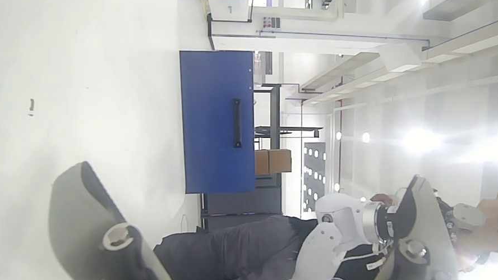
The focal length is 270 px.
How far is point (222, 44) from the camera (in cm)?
616.6
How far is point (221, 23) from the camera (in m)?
5.92
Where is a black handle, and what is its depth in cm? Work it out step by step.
Position in the image: (235, 101)
Opposite edges: (236, 98), (238, 147)
Span in pixels = √((238 − 236)² + (147 − 98)²) = 49 px
Actual span ≈ 13.7 cm
Distance = focal length × actual span ÷ span in pixels = 270 × 13.7 ÷ 49 = 75.5 cm
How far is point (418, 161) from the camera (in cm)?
578.1
